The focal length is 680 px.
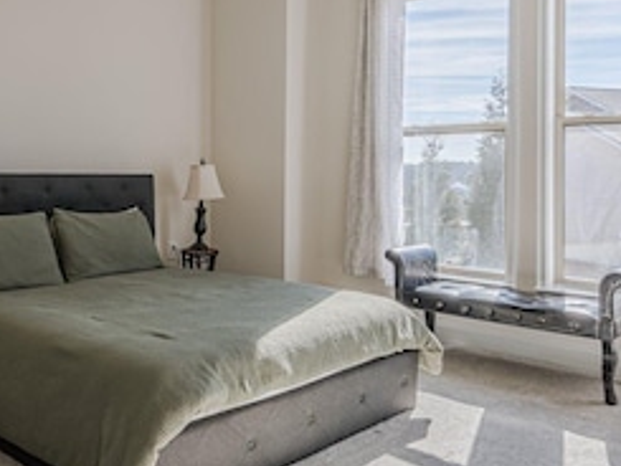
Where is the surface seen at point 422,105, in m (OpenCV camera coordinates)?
(0.74, -0.89, 4.67)

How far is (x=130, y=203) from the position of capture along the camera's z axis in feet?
14.8

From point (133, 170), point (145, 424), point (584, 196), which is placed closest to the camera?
point (145, 424)

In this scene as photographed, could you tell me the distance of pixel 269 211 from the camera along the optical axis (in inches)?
195

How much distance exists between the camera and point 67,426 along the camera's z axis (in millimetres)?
2282

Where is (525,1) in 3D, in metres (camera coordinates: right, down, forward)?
(1.26, -1.39, 4.04)

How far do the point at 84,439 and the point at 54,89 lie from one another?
8.95ft

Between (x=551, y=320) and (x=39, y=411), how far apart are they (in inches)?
96.5

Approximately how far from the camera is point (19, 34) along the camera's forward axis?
4005 mm

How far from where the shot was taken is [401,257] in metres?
4.14

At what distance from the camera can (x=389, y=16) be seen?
14.8 feet

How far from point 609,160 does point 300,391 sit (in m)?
2.35

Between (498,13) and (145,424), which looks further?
(498,13)

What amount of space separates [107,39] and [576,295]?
11.1ft

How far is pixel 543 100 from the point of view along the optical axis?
160 inches

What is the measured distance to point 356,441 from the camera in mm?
2903

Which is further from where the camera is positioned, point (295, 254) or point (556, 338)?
point (295, 254)

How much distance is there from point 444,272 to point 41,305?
261cm

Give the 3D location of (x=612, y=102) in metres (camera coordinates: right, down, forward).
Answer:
(1.66, -0.75, 3.88)

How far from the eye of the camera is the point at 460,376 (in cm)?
389

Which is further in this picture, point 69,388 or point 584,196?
point 584,196

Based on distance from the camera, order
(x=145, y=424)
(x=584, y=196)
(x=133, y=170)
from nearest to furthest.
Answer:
(x=145, y=424), (x=584, y=196), (x=133, y=170)

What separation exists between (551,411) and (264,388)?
1.59 metres
